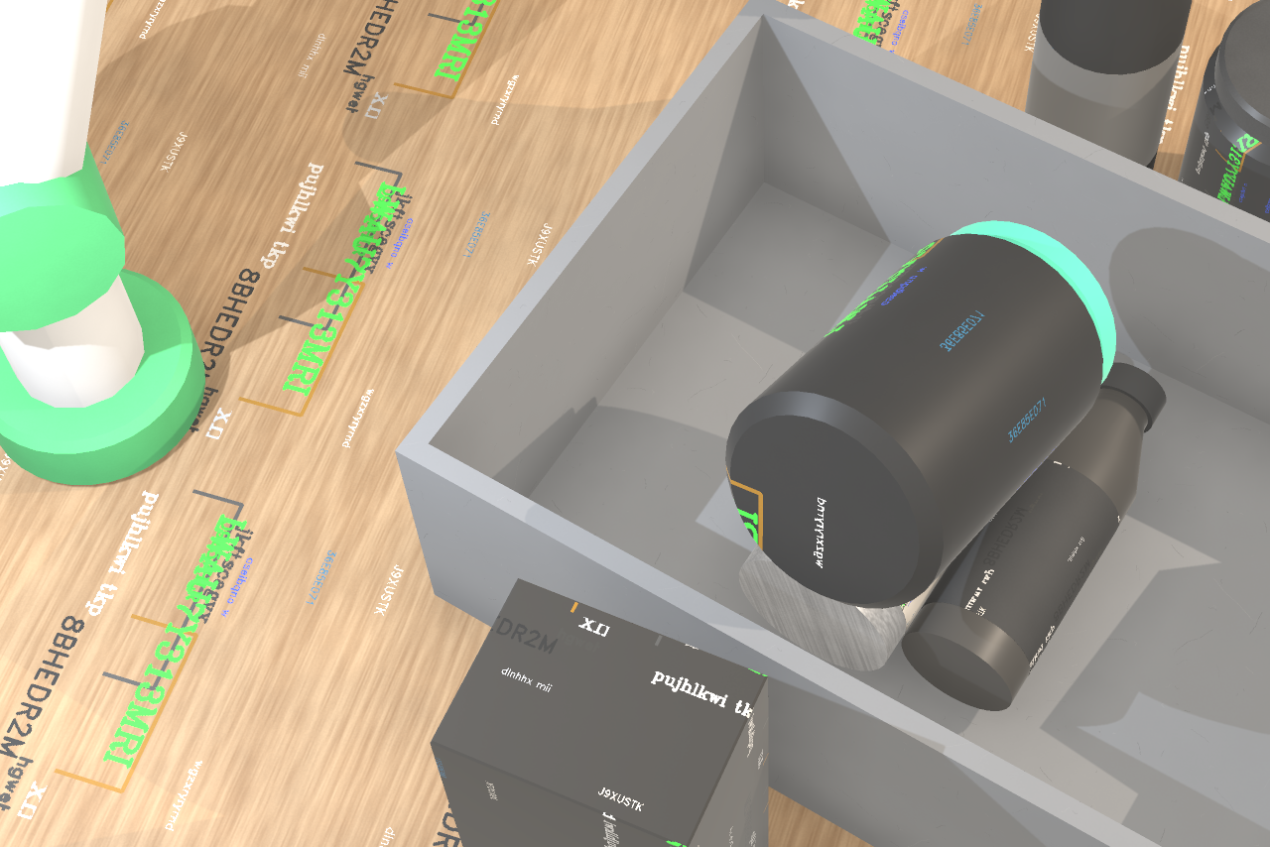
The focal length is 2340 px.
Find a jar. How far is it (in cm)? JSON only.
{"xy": [921, 414], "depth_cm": 79.9}
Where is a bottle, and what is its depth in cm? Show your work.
Position in the image: (1035, 552)
Edge pixels: (943, 692), (1142, 371)
Size in pixels = √((1142 − 943)² + (692 − 371)²) = 378 px
Actual size ≈ 15.9 cm
Distance from the camera = focal length × actual size ÷ size in pixels = 2340 × 15.9 ÷ 378 = 98.4 cm
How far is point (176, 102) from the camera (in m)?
1.121
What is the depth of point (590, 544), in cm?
85.2
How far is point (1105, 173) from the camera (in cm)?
92.8
